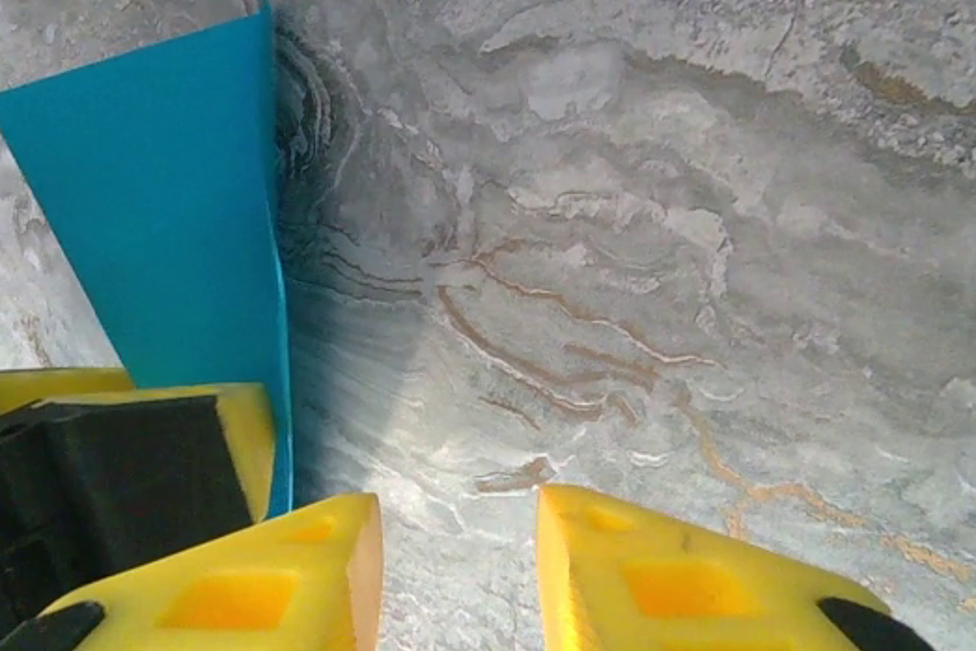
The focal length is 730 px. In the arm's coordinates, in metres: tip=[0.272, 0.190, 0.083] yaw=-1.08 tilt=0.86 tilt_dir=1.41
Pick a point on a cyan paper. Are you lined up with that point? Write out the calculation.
Cyan paper: pixel (161, 211)
Going straight down, the gripper lands at: (695, 433)
Gap right in the picture: about -0.145 m
Gap up in the picture: about 0.054 m
Picture right, in the arm's axes = (cos(yaw), sin(yaw)) = (cos(-1.08), sin(-1.08)) = (0.471, -0.882)
Picture up, in the arm's axes = (-sin(yaw), cos(yaw)) = (0.882, 0.471)
Move = gap right * picture right + gap up * picture up = -0.145 * (0.471, -0.882) + 0.054 * (0.882, 0.471) = (-0.021, 0.153) m
Goal = tip + move = (0.272, 0.190) + (-0.021, 0.153) = (0.251, 0.343) m
Length of the move = sqrt((-0.021)^2 + 0.153^2) = 0.154 m
Lined up (within 0.02 m)? 0.154 >= 0.02, so no
